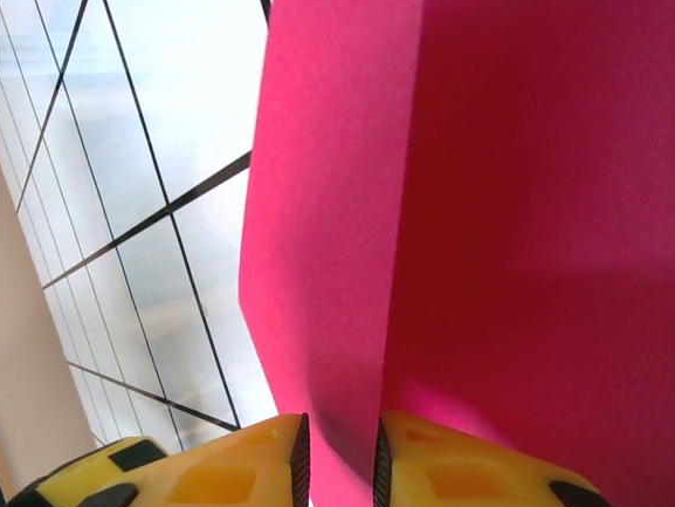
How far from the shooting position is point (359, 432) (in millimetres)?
86

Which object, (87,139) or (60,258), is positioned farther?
(60,258)

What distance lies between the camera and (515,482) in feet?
0.205

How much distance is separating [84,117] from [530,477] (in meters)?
0.270

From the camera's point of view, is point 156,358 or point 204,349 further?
point 156,358

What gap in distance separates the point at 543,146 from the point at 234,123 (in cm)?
9.2

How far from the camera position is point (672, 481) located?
0.073 metres

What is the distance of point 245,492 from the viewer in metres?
0.068

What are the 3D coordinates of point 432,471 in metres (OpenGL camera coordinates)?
(0.014, -0.032, -0.067)

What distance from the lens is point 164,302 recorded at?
229mm

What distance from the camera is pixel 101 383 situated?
1.449ft

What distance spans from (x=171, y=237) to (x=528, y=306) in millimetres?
158

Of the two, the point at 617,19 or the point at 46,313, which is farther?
the point at 46,313

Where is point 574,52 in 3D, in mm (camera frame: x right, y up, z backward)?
(34, 29, -68)

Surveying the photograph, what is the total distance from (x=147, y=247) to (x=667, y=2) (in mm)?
216

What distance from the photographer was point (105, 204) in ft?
0.860

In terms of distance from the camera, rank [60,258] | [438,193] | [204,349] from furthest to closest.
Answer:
1. [60,258]
2. [204,349]
3. [438,193]

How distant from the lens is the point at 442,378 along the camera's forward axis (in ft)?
0.331

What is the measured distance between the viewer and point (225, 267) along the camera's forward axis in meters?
0.167

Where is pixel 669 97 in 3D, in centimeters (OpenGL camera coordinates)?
(4.4, 2.1, -6.2)

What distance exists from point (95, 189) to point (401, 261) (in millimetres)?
236

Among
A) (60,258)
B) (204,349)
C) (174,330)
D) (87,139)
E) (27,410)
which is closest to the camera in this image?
(204,349)

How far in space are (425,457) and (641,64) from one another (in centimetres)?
6.3
